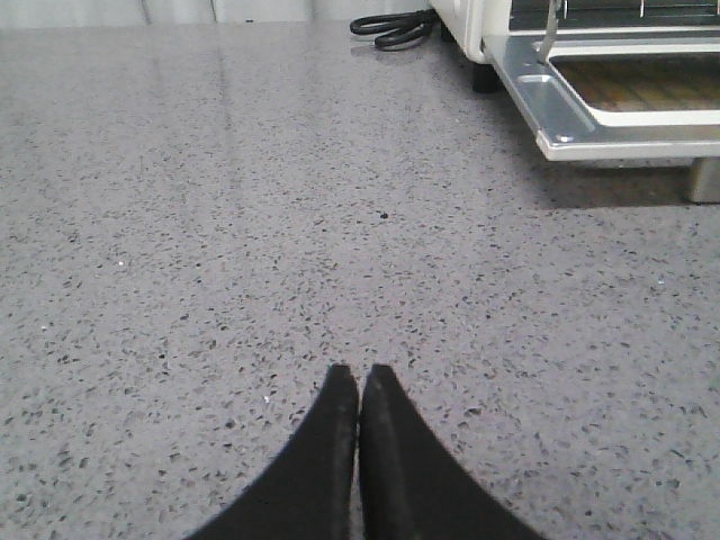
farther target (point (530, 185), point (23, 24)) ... Point (23, 24).
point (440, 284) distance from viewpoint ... 0.221 metres.
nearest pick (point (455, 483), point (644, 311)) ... Point (455, 483).
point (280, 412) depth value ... 0.171 metres.
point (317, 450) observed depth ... 0.080 metres.
